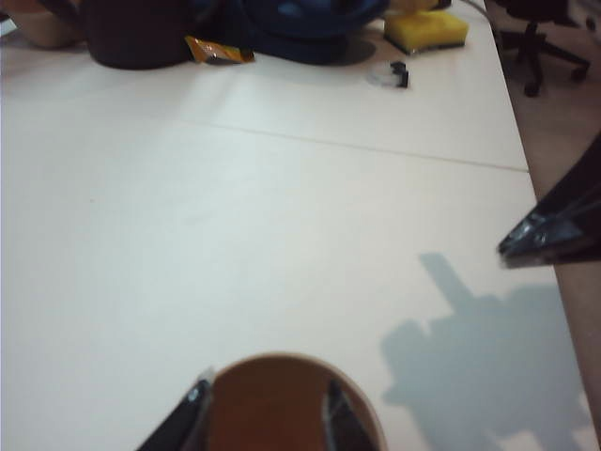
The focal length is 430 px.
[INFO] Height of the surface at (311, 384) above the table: 7.8 cm
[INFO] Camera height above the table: 25.1 cm
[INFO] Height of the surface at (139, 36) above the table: 4.1 cm
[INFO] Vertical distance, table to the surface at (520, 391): 0.0 cm
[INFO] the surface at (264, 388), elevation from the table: 7.1 cm
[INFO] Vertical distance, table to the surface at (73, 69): 0.0 cm
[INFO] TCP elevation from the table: 15.8 cm
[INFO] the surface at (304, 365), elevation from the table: 8.8 cm
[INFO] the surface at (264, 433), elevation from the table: 4.0 cm
